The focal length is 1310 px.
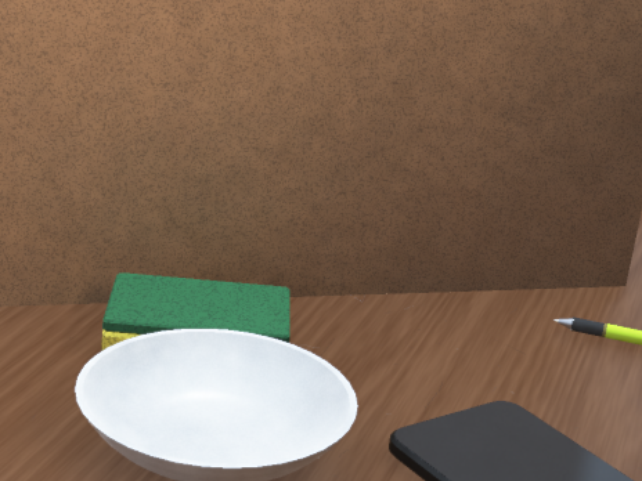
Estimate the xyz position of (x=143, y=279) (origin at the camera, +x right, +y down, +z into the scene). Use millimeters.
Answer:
(-87, 19, 637)

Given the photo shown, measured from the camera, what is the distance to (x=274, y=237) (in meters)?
0.681

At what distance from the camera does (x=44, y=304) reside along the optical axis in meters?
0.657

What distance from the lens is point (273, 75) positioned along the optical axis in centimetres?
64.6

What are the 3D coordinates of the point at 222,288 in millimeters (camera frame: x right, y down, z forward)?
(-48, 23, 638)

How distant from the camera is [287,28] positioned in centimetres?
63.8

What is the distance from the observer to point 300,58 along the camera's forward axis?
0.646 m

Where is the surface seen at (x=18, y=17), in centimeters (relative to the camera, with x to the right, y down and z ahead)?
(-13.9, -10.3, 59.8)

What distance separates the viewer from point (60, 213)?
641 millimetres

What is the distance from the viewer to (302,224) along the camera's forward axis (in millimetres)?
683

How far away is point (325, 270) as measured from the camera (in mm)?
698

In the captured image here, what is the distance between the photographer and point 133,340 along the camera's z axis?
1.881 feet
